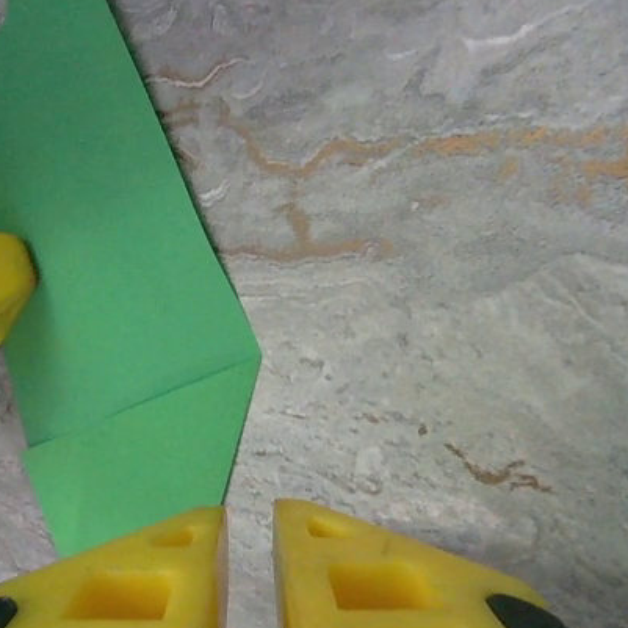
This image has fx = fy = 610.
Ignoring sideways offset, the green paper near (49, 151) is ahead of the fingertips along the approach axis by 8.5 centimetres.
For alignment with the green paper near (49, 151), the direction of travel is left.
